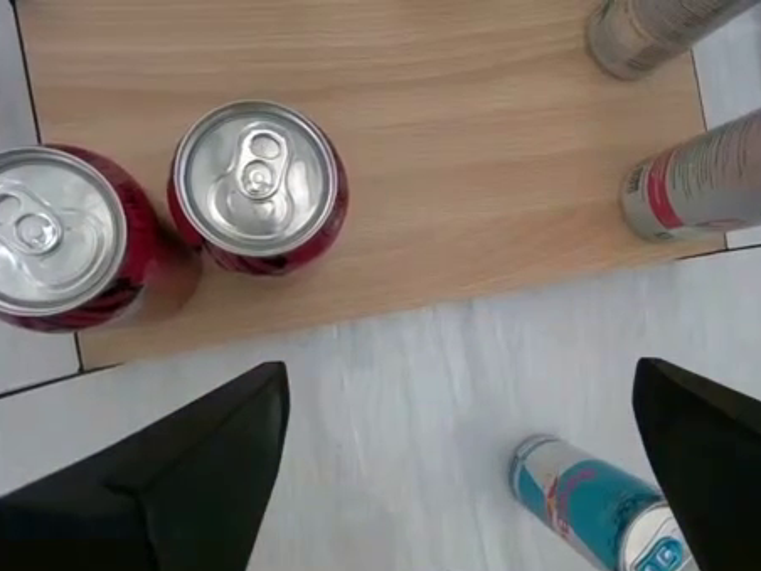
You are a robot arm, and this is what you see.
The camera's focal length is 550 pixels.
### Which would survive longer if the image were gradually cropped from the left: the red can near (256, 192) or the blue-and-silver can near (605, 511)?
the blue-and-silver can

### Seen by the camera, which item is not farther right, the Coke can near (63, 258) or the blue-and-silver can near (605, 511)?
the Coke can

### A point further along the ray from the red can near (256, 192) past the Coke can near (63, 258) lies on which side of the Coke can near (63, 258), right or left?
left

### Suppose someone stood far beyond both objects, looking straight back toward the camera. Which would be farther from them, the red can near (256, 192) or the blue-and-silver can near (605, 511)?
the red can

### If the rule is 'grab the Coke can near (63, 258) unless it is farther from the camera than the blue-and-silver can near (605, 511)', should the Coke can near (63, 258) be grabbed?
yes

